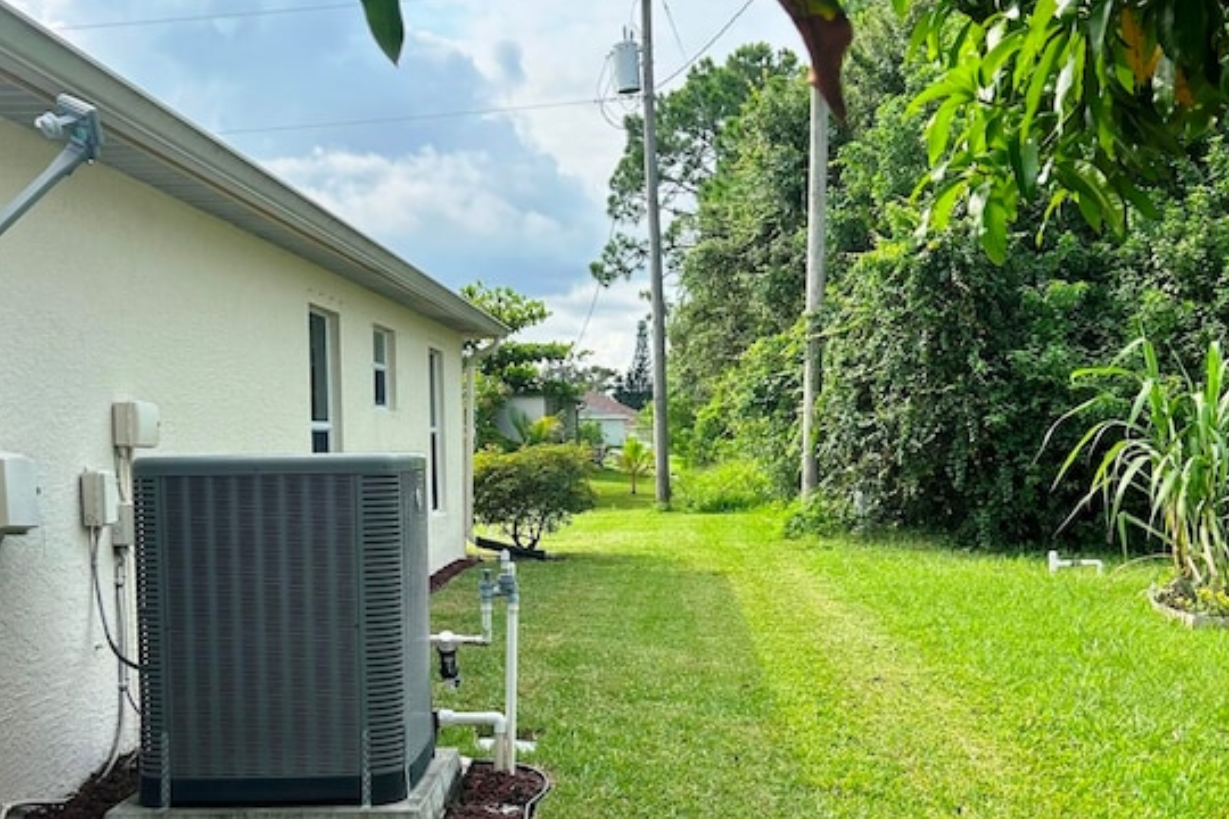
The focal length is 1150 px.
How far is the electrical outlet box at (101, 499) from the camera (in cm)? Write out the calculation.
Endpoints: (99, 469), (99, 531)
Real size ≈ 24.7 cm
Apparent size = 531 − 469 = 62 px
Depth = focal length × real size ÷ apparent size = 1150 × 24.7 ÷ 62 = 458.1 cm
